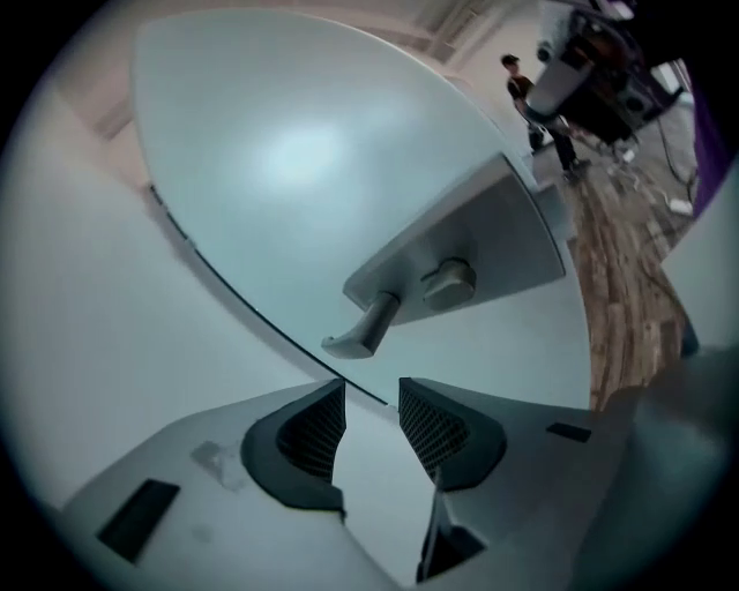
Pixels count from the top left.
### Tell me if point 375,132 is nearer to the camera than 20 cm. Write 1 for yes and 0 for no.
1

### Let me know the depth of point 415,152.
11.8 cm

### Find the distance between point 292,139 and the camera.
13.3 cm

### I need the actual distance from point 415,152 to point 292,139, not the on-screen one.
12.3 cm

